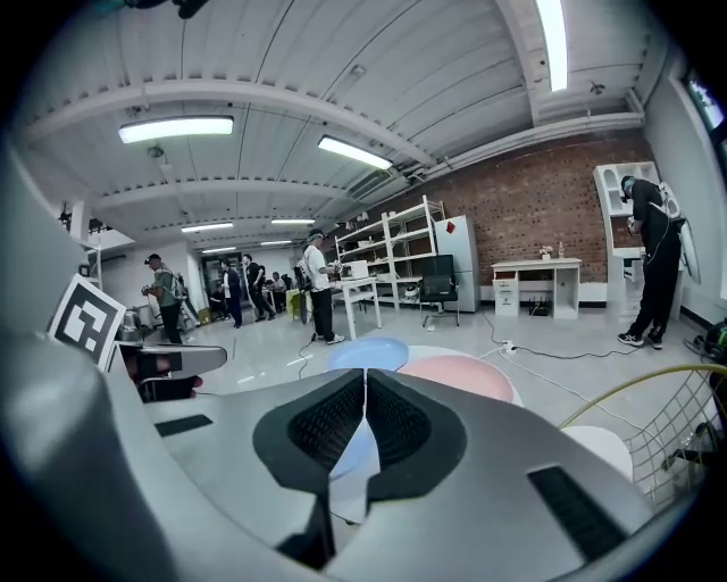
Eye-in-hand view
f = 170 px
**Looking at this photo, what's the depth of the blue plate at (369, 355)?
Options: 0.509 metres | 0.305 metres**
0.509 metres

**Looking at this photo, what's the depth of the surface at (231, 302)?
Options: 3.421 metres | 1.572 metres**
3.421 metres

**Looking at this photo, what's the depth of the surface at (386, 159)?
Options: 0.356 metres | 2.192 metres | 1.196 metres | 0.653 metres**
2.192 metres

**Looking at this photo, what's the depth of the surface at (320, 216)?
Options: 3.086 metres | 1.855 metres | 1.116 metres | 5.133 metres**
5.133 metres

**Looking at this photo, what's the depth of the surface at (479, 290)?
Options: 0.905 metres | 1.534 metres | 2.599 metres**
2.599 metres

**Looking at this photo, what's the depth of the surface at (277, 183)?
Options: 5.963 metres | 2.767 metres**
2.767 metres

